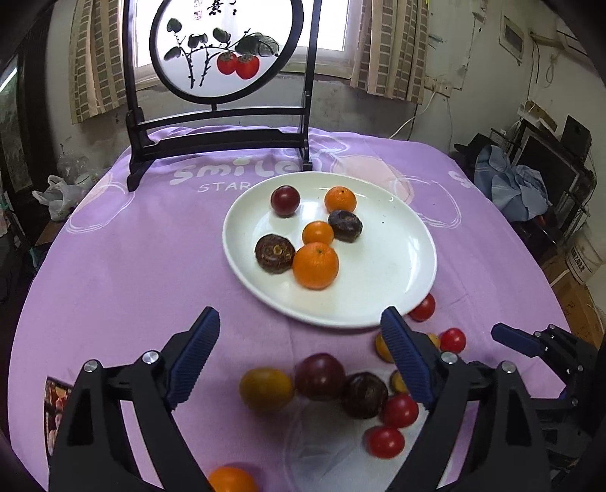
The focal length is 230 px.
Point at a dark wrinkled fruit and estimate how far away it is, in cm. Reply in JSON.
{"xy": [345, 225], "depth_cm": 27.7}
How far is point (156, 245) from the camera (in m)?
0.264
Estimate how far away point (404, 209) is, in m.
0.315
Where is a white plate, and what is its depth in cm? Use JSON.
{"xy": [397, 272], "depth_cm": 26.2}
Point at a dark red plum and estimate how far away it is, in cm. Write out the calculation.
Pixel: (284, 201)
Endpoints: (279, 187), (292, 214)
Span in pixels = sqrt((292 - 279)^2 + (214 - 187)^2) = 30 px
Actual span: about 3.9 cm
Distance = focal length * actual span / span in pixels = 230 * 3.9 / 30 = 29.9 cm
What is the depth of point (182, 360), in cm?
7.0
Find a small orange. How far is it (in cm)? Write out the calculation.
Pixel: (341, 199)
Endpoints: (324, 200), (356, 198)
Span in pixels = sqrt((356 - 324)^2 + (200 - 198)^2) = 32 px
Actual span: about 4.5 cm
Distance = focal length * actual span / span in pixels = 230 * 4.5 / 32 = 32.3 cm
